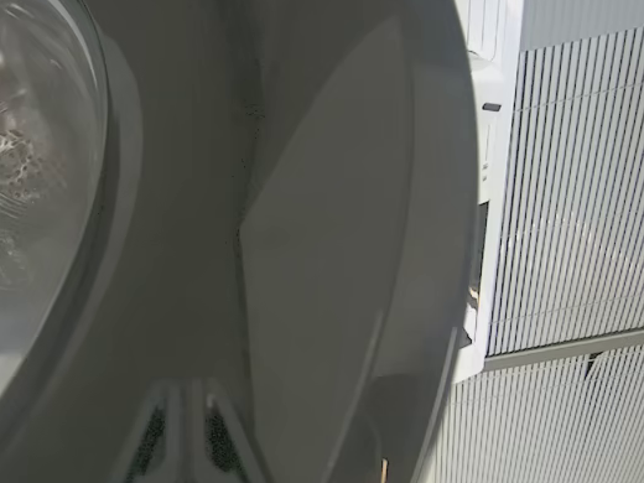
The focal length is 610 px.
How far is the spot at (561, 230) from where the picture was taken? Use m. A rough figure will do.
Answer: 1.8 metres
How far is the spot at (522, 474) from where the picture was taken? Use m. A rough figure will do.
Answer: 2.3 metres
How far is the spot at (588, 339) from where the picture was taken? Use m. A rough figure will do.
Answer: 2.0 metres
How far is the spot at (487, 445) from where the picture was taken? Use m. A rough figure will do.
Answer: 2.2 metres
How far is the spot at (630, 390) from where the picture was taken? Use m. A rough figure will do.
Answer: 2.1 metres
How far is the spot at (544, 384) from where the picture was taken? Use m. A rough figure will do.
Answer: 2.1 metres
